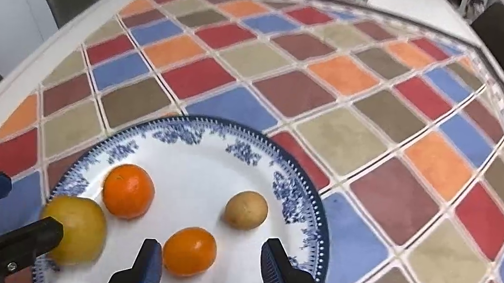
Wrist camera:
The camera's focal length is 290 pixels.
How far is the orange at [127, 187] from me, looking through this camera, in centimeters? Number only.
19.4

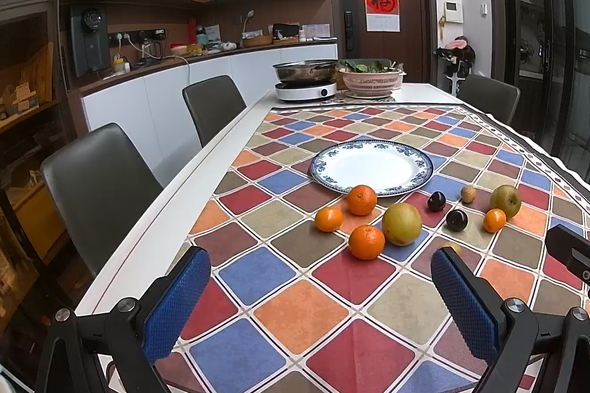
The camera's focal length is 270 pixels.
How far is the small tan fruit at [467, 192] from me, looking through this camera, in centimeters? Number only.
35.3

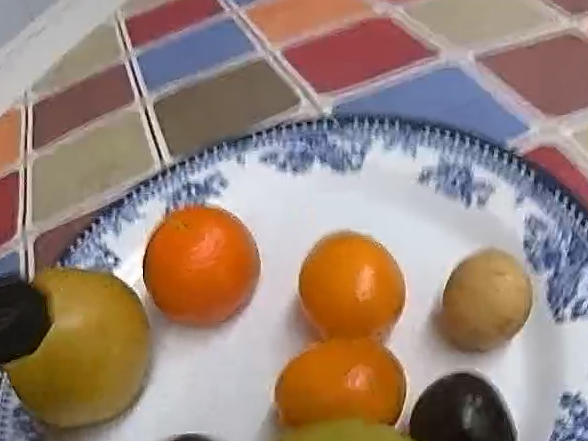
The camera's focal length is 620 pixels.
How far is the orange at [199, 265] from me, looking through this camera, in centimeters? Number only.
18.8

